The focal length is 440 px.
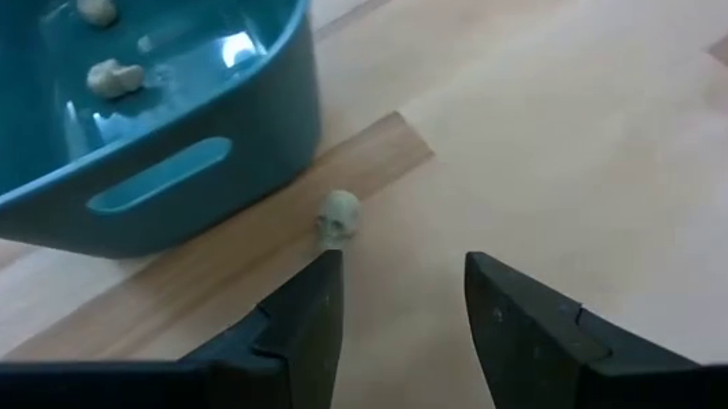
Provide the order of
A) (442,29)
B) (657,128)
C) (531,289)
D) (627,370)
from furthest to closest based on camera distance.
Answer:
1. (442,29)
2. (657,128)
3. (531,289)
4. (627,370)

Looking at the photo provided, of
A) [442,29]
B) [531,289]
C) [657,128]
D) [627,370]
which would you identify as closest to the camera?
[627,370]

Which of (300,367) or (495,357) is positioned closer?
(300,367)

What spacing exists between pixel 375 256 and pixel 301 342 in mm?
69

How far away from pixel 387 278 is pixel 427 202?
2.7cm

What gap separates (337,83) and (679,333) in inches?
5.01

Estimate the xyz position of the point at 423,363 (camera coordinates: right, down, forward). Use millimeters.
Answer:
(16, 42, 118)

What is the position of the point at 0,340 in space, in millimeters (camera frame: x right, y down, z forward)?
(-112, 42, 136)

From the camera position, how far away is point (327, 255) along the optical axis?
0.10 metres

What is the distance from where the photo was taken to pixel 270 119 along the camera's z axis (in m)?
0.10

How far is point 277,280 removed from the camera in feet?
0.43

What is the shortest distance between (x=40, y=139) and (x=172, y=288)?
70mm

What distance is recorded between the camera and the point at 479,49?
0.16 metres

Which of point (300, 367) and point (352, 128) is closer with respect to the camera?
point (300, 367)

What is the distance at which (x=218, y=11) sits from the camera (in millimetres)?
176

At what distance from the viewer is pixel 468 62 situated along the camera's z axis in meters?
0.15

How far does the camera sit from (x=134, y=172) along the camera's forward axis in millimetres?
92

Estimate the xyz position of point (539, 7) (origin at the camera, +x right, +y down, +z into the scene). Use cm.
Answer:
(6.5, -7.3, 16.1)

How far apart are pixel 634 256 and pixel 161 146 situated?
124 millimetres

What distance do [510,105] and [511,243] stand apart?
0.158ft

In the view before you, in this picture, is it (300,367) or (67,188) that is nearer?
(300,367)

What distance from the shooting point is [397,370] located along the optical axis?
0.12 meters

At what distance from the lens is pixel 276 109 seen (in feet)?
0.34
